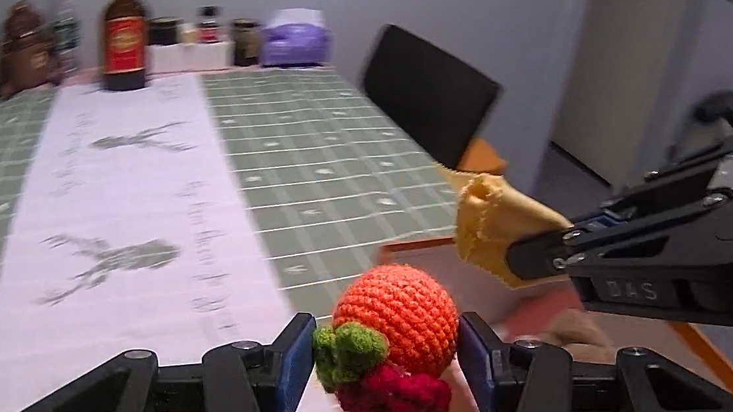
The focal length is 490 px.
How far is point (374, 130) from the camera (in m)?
0.806
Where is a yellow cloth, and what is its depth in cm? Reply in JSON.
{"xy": [496, 215], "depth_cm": 21.2}
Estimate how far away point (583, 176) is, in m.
2.623
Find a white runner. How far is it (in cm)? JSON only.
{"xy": [132, 245], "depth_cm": 46.4}
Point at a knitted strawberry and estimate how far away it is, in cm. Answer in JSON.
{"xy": [383, 351], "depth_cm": 13.0}
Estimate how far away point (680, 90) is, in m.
2.084
